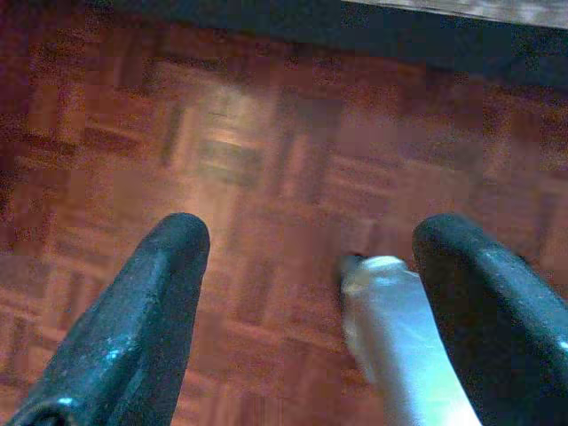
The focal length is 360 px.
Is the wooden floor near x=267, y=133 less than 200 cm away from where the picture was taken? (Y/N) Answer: Y
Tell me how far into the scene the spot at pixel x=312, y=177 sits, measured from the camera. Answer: 65.9 cm
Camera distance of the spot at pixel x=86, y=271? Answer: 73.6 cm
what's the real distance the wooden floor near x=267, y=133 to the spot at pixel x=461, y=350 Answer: 61.9 cm
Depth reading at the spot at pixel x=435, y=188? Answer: 63.5 cm
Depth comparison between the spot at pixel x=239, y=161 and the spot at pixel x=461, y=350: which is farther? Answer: The spot at pixel x=239, y=161
